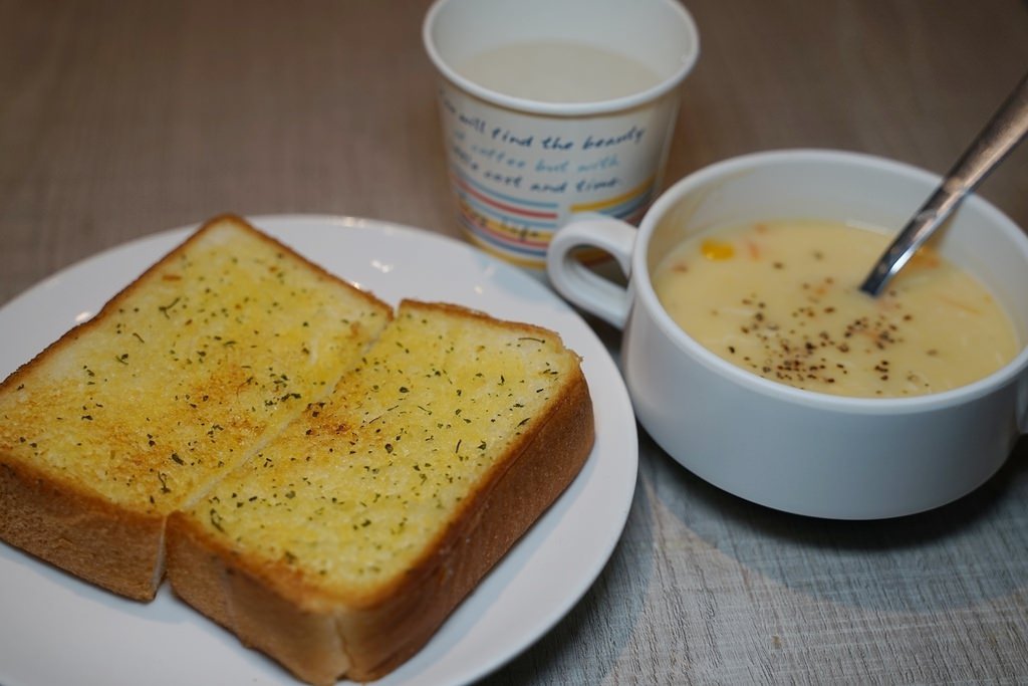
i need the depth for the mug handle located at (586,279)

From the lens, the mug handle located at (586,279) is about 43.6 centimetres away.

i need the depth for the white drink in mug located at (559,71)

From the lens, the white drink in mug located at (559,71) is about 46.2 centimetres away.

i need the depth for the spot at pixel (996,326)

From the lens, the spot at pixel (996,326) is about 41.3 centimetres away.

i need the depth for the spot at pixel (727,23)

From the lens, the spot at pixel (727,23) is about 60.0 centimetres away.

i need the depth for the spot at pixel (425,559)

From the lens, the spot at pixel (425,559) is about 35.3 centimetres away.

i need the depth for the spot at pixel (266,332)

From the lens, the spot at pixel (266,332) is about 41.7 centimetres away.

